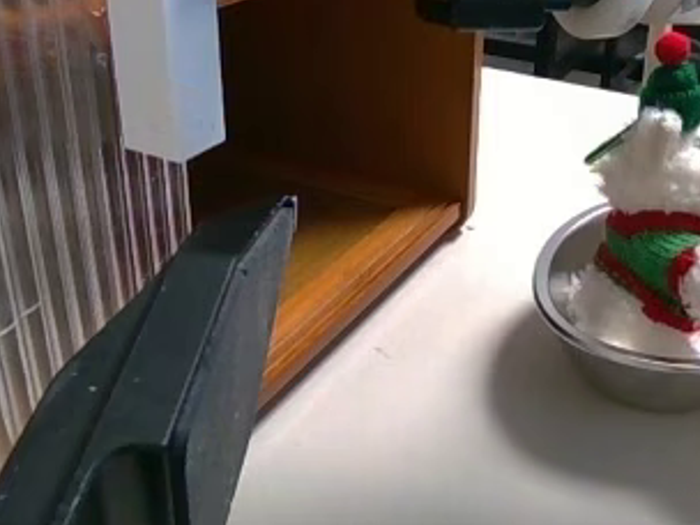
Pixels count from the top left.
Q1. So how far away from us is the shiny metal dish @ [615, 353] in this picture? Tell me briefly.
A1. About 340 millimeters from the camera.

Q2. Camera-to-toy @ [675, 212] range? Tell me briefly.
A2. Close to 343 millimeters.

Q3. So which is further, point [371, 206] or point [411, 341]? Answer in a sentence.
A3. It's point [371, 206].

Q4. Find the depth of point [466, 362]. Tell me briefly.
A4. 399 millimeters from the camera.

